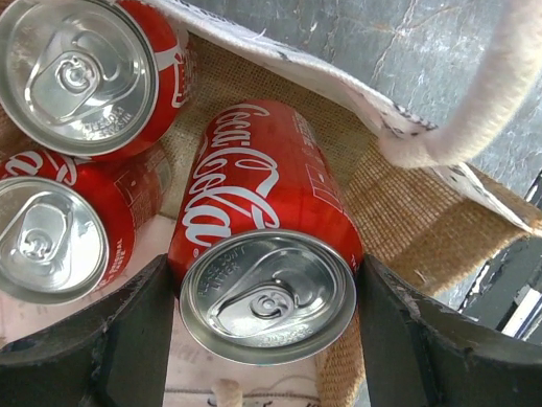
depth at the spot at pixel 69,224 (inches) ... 6.0
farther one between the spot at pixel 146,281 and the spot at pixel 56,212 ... spot at pixel 56,212
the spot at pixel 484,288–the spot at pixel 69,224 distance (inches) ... 11.9
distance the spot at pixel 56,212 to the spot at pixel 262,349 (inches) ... 3.5
